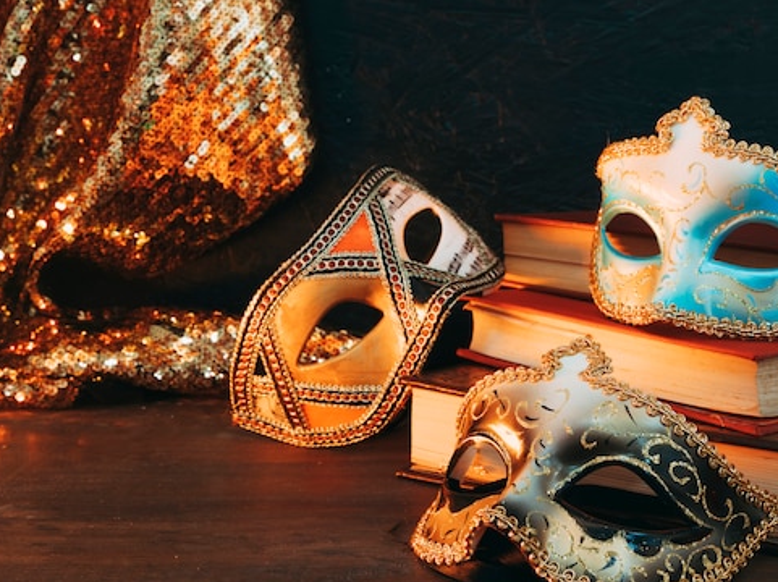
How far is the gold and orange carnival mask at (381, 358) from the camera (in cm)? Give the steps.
Opposite edges: (440, 200), (266, 436)
Actual span ~ 24.6 cm
Span in pixels = sqrt((440 - 266)**2 + (436 - 200)**2) = 293 px
Focal length ~ 1190 px
Depth = focal length * actual span / span in pixels = 1190 * 24.6 / 293 = 99.9 cm
